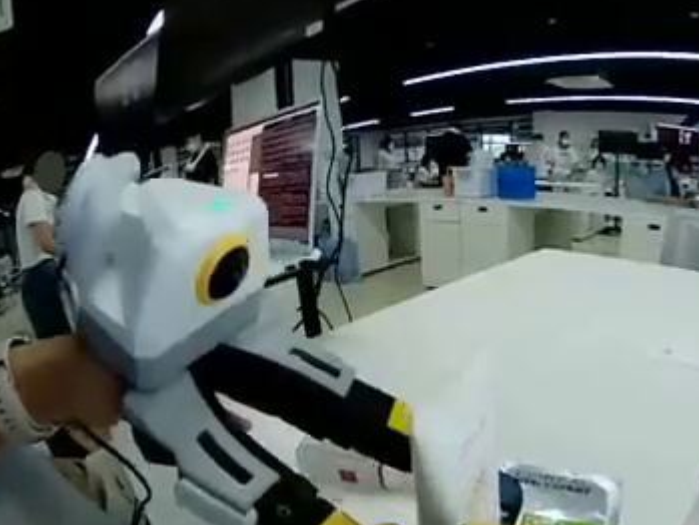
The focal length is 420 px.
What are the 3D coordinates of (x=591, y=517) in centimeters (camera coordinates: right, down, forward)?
(16.9, 18.0, 22.3)

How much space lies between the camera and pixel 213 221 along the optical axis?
0.463 feet

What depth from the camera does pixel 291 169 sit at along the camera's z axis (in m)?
0.664

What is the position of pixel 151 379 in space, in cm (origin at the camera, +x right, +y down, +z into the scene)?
(-7.6, 3.9, 14.1)

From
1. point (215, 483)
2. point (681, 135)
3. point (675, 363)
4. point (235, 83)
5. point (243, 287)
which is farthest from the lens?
point (681, 135)

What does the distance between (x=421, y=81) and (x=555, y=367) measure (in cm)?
548.7

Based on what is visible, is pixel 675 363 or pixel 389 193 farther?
pixel 389 193

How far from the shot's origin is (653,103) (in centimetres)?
414.6

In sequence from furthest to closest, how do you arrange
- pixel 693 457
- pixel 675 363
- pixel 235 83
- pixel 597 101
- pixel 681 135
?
pixel 597 101 → pixel 681 135 → pixel 235 83 → pixel 675 363 → pixel 693 457

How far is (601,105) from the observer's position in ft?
14.924

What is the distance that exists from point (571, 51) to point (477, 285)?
458.4cm

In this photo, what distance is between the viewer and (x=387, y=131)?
548.7 cm

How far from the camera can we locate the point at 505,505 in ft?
0.853

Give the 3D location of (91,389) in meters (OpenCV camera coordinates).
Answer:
(-0.120, 0.049, 0.160)

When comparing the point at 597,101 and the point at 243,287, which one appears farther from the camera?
the point at 597,101

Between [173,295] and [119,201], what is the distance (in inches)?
1.62

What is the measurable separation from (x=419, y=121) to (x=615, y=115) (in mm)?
2625

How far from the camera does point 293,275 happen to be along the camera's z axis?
0.615m

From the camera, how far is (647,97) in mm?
4183

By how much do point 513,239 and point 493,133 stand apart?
3099mm

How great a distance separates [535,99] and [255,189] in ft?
17.617

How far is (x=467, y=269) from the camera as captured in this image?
9.547 feet
